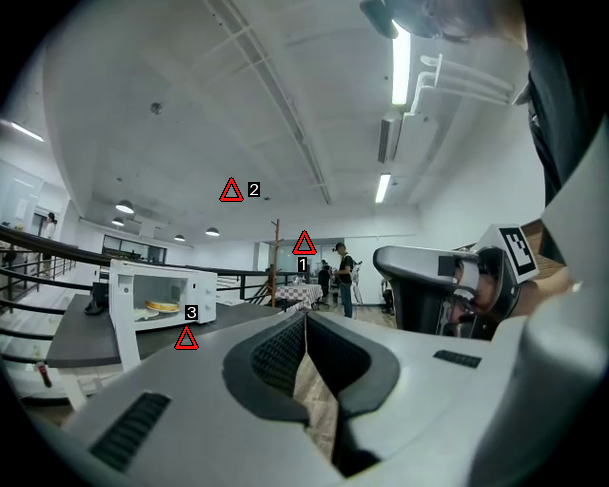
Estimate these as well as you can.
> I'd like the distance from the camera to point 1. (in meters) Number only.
5.39
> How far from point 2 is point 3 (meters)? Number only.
4.77
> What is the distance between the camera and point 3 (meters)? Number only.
0.41
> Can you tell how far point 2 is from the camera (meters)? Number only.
4.24
